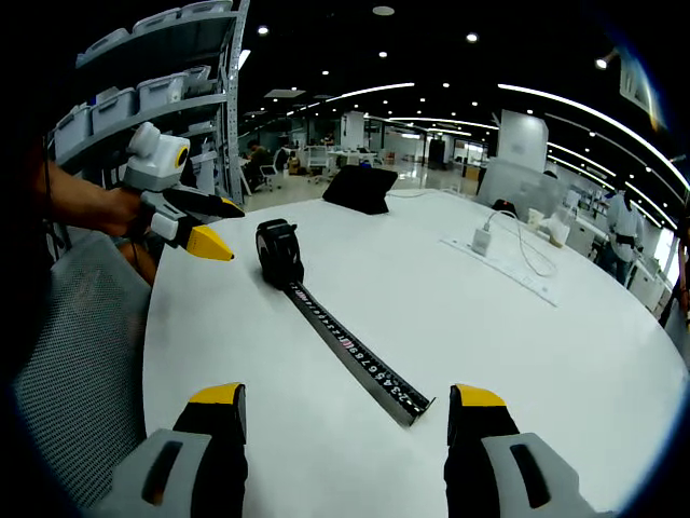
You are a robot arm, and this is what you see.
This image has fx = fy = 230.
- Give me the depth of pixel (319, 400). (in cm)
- 17.9 centimeters.
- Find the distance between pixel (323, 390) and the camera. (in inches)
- 7.4 inches.
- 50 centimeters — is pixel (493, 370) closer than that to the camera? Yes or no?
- Yes.
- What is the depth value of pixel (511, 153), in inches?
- 149.3 inches.
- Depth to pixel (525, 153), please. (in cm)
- 350.2 centimeters.
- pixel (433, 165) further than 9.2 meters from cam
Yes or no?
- No.
